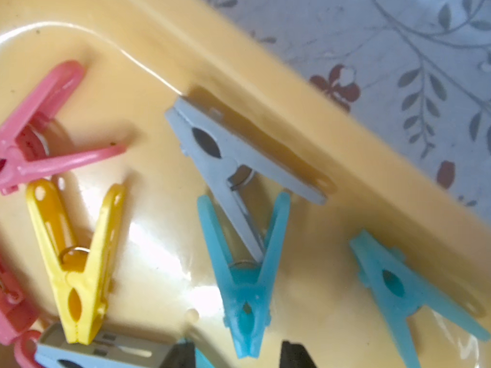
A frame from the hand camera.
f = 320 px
(1) Are the gripper and the yellow clothespin @ (78,267) aligned to within 3 cm?
Solution: No
(2) What's the approach-axis offset to the grey clothespin @ (226,157) from the fingertips in cm? Number only.
Solution: 2.9
(3) Looking at the wrist camera feed, what's the up/down separation between the pink clothespin @ (11,159) and the gripper's pointing line in cm? Number only. Use signs: + is up.
Solution: 4.8
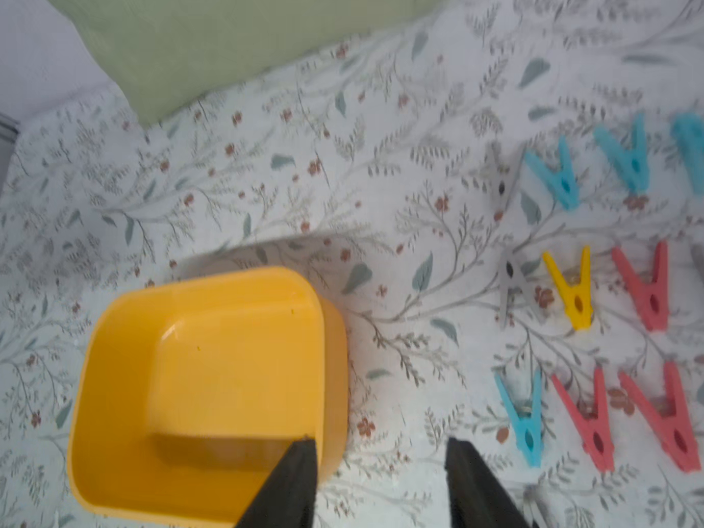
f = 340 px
(4) What's the approach-axis offset to the blue clothespin @ (698,140) from the fingertips in cm? Number only.
Solution: 18.2
(5) Looking at the wrist camera feed, what's the up/down separation between the blue clothespin @ (698,140) and the gripper's pointing line in cm? Number only. Use signs: + is up.
Solution: 5.6
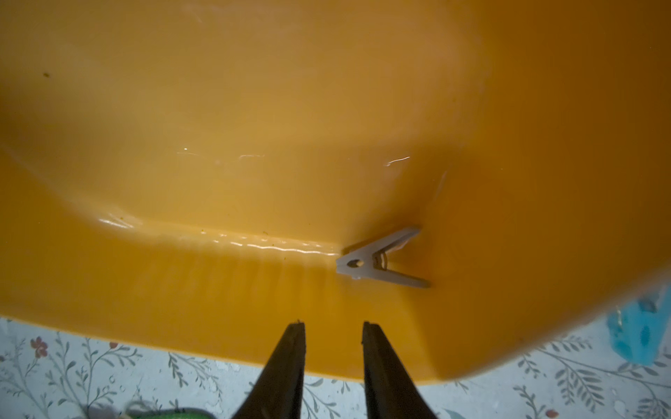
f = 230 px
(6) What's the approach-axis offset to the glossy yellow plastic storage box @ (222,140) from the fingertips in cm? Number only.
Solution: 6.1
(7) Looking at the wrist camera feed, what's the up/down separation between the glossy yellow plastic storage box @ (222,140) and the gripper's pointing line in cm? Number only. Use signs: + is up.
Solution: 6.1
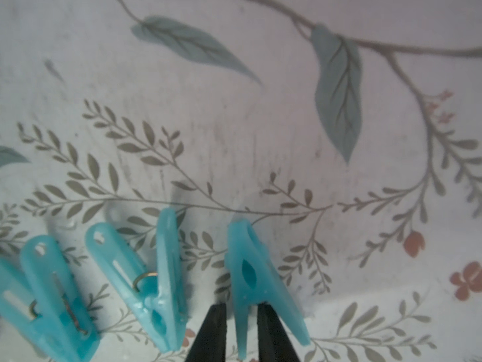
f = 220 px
(8) Looking at the wrist camera feed, what's the up/down separation between the teal clothespin @ (258,286) and the gripper's pointing line in cm? Number only. Count up as positive.
Solution: 1.8
